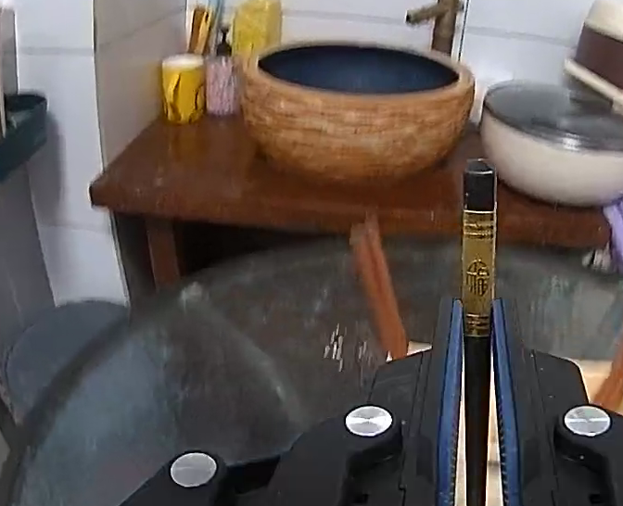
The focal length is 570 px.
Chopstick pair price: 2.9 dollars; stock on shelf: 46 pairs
The wooden counter near [222, 190] — depth?
83.4 cm
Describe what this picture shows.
A black gripper holds a dark stick with a gold decorated band above a round glass-like tabletop, with a woven-look basin and a white lidded pan on a brown counter behind it.
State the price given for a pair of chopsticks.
The price given for a pair of chopsticks is 2.9 dollars.
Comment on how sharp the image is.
The image is somewhat soft and grainy, with some blur in the background.
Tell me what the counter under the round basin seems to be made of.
Dark reddish-brown wood
What's the camera depth reading for pixel [320, 271]?
67.5 cm
